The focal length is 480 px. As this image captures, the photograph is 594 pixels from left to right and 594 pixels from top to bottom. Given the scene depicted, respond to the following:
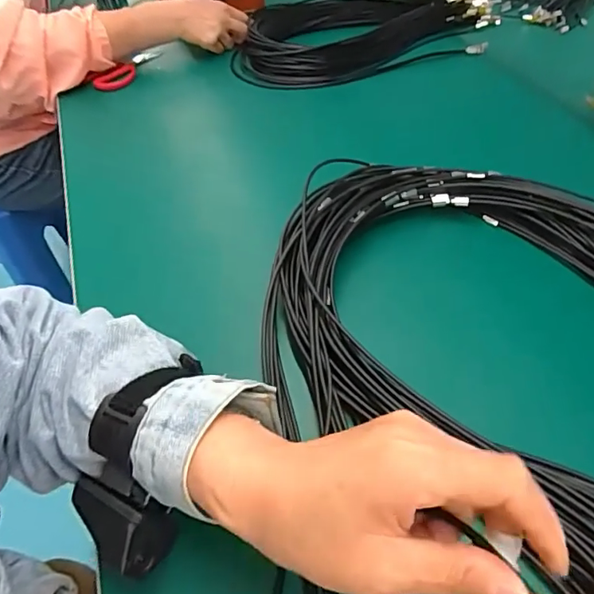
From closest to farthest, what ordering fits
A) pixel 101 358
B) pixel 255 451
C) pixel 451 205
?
pixel 255 451
pixel 101 358
pixel 451 205

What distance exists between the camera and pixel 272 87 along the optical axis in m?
0.699

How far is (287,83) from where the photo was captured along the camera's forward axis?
69.8 centimetres

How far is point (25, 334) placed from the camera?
31.4 cm

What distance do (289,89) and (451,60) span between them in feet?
0.895

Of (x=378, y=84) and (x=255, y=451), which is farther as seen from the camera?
(x=378, y=84)

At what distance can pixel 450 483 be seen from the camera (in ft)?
0.585

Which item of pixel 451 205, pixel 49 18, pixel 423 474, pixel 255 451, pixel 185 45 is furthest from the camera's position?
pixel 185 45

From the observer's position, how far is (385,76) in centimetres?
69.7

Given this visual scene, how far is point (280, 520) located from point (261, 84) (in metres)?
0.652

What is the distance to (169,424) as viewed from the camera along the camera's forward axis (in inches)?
10.13

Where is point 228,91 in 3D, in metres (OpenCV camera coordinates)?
(-0.102, -0.314, 0.712)

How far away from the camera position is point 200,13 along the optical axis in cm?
72.5

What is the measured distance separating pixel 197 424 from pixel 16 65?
64.4 centimetres

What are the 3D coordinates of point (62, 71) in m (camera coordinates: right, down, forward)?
(-0.332, -0.326, 0.692)

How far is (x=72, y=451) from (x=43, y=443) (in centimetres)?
1.7

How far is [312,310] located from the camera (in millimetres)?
388

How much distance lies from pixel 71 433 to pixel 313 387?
157mm

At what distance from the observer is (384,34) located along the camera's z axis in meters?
0.741

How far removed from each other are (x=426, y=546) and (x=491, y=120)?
651 mm

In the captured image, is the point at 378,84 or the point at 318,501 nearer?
the point at 318,501

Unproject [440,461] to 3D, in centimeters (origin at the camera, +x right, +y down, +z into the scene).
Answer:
(5.4, 6.0, 18.3)

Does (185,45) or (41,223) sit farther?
(41,223)
